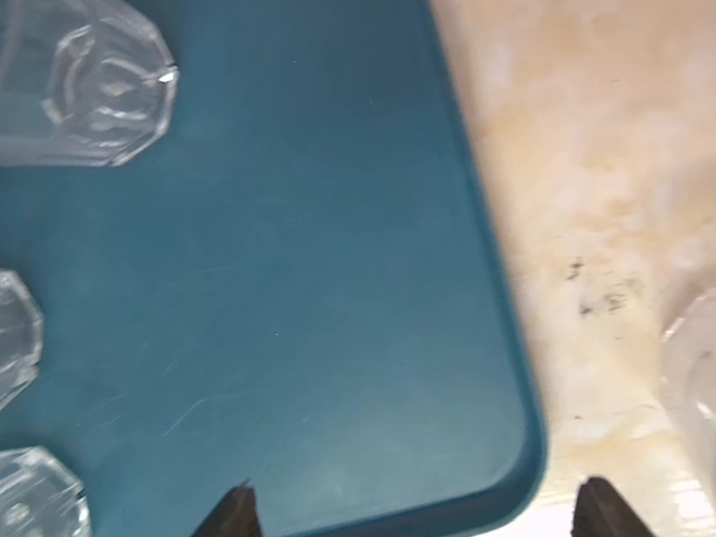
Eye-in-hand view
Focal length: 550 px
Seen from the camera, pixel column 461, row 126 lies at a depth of 8.7 inches.
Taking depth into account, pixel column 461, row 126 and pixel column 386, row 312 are 3.2 inches apart.
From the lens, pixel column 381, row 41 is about 9.1 inches away.
